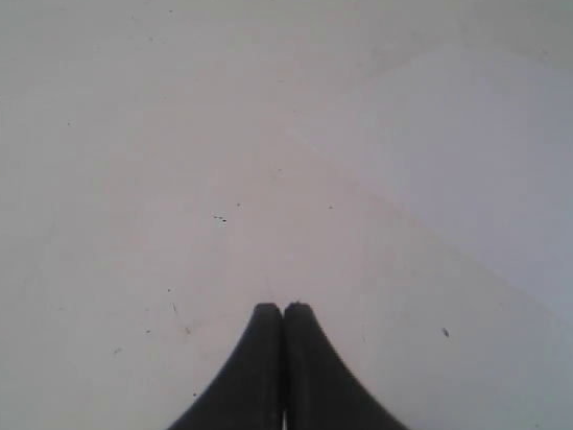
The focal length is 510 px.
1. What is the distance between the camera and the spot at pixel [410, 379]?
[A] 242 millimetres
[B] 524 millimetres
A
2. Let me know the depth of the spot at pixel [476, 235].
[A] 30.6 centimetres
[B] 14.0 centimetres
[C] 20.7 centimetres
A
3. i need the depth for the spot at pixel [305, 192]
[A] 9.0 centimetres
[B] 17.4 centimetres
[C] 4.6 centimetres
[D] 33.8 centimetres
D
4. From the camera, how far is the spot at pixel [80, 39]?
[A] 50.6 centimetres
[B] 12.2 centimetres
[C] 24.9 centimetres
A
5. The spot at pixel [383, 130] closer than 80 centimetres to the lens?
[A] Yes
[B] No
A
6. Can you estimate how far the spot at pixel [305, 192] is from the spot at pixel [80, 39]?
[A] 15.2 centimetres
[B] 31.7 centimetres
B
